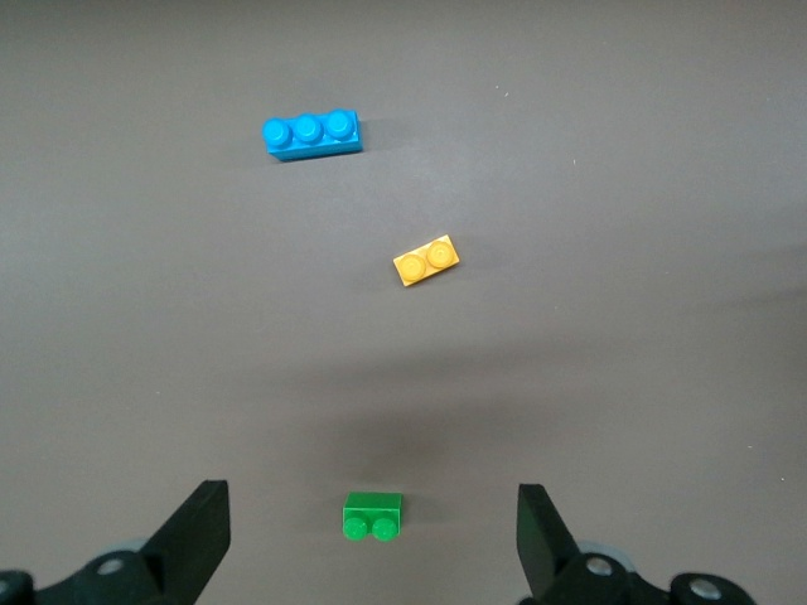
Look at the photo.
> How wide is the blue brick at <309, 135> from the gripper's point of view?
4.4 centimetres
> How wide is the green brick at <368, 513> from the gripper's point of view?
6.1 centimetres
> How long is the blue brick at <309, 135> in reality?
9.5 centimetres
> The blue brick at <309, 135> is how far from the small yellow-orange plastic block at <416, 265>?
16.6 centimetres
